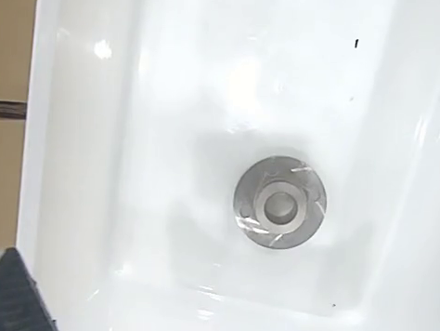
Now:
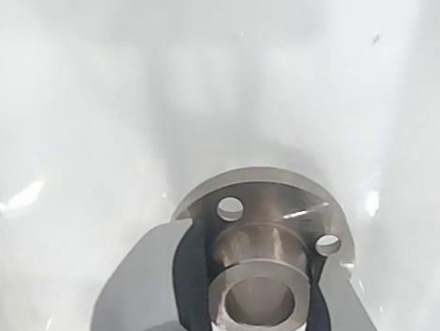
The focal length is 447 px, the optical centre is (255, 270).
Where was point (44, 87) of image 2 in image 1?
[188, 96]
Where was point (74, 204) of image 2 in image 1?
[182, 162]
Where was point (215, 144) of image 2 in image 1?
[266, 140]
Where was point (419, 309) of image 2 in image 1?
[374, 274]
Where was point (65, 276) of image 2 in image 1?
[160, 210]
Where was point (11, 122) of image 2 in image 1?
[165, 111]
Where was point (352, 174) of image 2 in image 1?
[336, 169]
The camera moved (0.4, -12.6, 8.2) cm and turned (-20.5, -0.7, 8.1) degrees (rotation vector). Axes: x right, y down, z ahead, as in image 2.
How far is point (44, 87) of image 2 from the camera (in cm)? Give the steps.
Match in image 1: (188, 96)
Lens distortion: too large to triangulate
Estimated depth ≈ 12.4 cm
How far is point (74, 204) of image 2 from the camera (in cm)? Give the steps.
Match in image 1: (182, 162)
Lens distortion: small
With the camera's turn undone = (182, 162) rotated by (20.5, 0.7, -8.1) degrees = (146, -17)
Parallax in y = -17 - 204 = -221 px
Pixels from centre = -17 - 270 = -287 px
Depth = (focal length * move down - pixels from centre * move ahead) / parallax = (447 * (-12.6) - (-287) * 8.2) / (-221) = (-5632.2 - (-2353.4)) / (-221) = -3278.8 / (-221) = 14.8 cm
